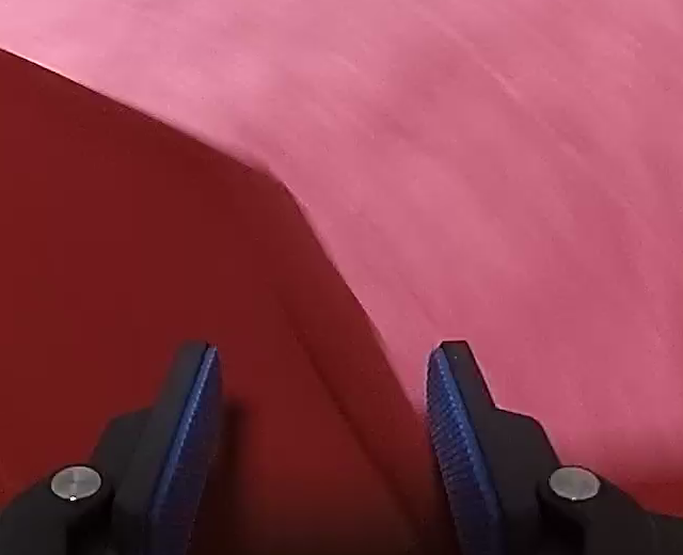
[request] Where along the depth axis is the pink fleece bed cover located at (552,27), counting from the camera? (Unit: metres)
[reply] 0.26 metres
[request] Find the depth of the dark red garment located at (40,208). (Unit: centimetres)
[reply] 19 centimetres
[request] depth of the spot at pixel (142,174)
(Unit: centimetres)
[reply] 20 centimetres
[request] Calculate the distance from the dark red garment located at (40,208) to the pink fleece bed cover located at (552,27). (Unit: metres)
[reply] 0.22 metres
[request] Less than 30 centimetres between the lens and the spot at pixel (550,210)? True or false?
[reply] true
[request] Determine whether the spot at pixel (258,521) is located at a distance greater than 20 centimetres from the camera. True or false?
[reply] false
